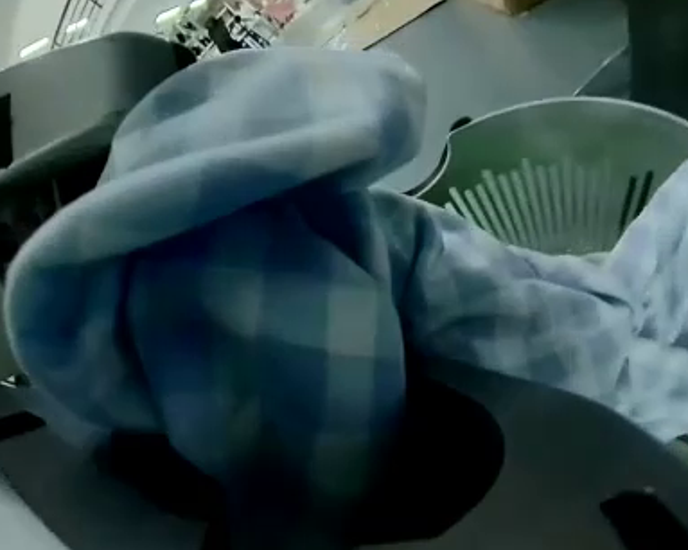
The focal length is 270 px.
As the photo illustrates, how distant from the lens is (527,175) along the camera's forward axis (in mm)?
244

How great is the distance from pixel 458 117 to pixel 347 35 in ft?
4.212

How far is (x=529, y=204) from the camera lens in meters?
0.279

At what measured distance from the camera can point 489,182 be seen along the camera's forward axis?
0.869 feet

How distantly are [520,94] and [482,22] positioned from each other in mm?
438

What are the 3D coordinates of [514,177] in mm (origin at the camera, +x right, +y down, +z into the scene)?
(183, -93, 251)

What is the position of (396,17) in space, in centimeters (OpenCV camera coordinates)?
(30.8, -125.2, 95.7)

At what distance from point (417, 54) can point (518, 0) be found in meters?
0.395

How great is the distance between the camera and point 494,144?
0.732 feet

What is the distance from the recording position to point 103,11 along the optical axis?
1944 mm

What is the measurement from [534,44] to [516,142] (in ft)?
2.102

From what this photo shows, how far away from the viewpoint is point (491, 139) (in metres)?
0.219

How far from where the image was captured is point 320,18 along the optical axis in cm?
194.8

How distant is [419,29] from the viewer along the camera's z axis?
81.7 cm

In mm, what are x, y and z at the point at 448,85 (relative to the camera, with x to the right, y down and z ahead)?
(317, -520, 629)

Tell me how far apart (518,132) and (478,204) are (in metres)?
0.098

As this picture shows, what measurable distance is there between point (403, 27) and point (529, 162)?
120.2 centimetres

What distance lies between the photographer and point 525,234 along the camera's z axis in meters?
0.327
